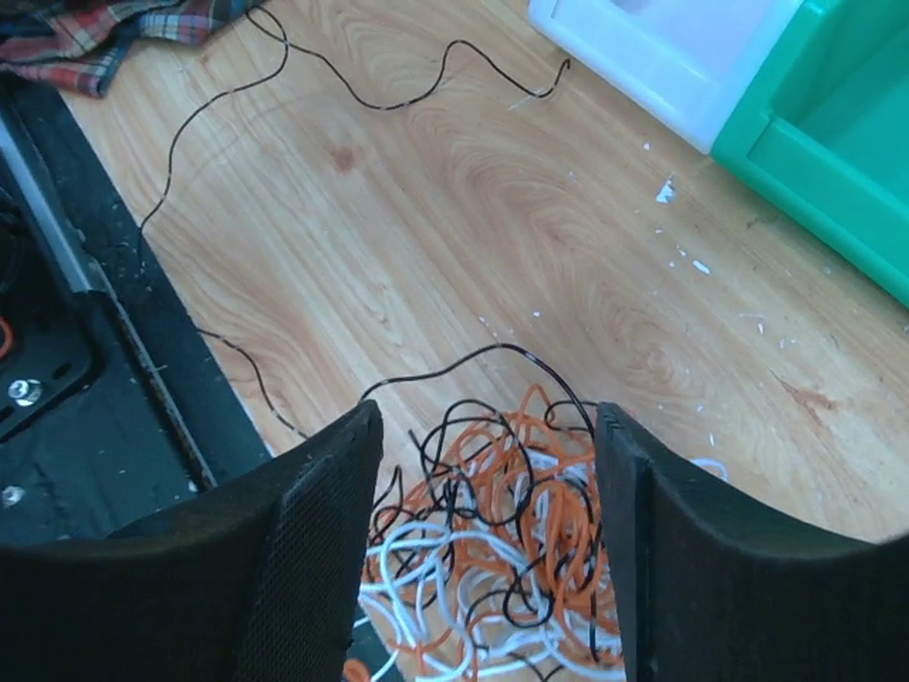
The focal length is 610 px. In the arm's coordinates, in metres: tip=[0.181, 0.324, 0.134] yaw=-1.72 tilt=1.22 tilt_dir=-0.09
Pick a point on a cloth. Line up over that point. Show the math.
Cloth: at (57, 41)
Spot straight below the gripper: (545, 479)
Error right in the image ≈ -0.303 m
Error up in the image ≈ 0.272 m
Image right, in the arm's axes = (cos(yaw), sin(yaw)) = (cos(-1.72), sin(-1.72)) = (-0.149, -0.989)
Image up, in the arm's axes = (-sin(yaw), cos(yaw)) = (0.989, -0.149)
Move = error right × image right + error up × image up = -0.303 × (-0.149, -0.989) + 0.272 × (0.989, -0.149) = (0.314, 0.259) m
New position = tip + move = (0.181, 0.324) + (0.314, 0.259) = (0.495, 0.583) m
Distance to move = √(0.314² + 0.259²) = 0.407 m
Lined up to begin with (within 0.02 m)? 0.407 ≥ 0.02, so no
